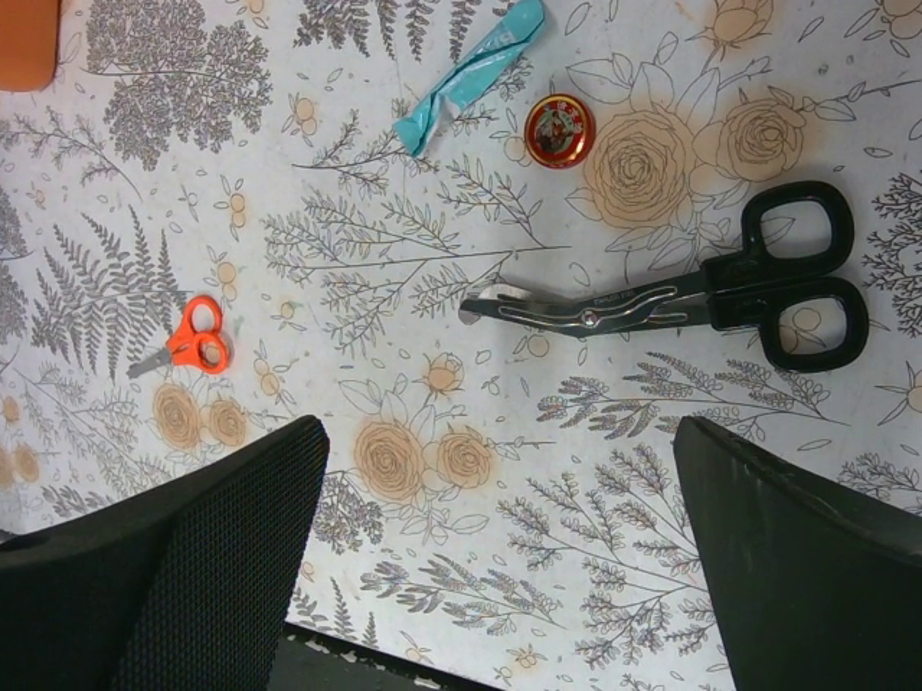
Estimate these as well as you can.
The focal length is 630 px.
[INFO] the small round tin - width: 26 mm.
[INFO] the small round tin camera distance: 223 mm.
